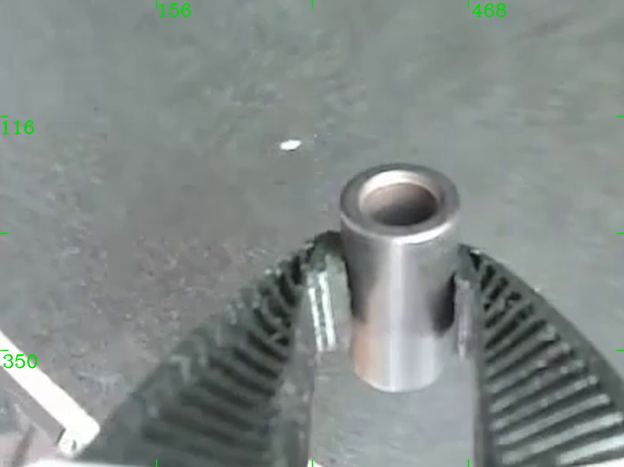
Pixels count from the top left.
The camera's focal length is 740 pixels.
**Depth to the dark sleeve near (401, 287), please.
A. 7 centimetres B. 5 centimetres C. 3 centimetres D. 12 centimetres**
D

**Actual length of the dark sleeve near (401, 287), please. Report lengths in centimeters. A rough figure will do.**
4 centimetres

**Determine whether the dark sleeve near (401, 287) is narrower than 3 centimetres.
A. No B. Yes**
B

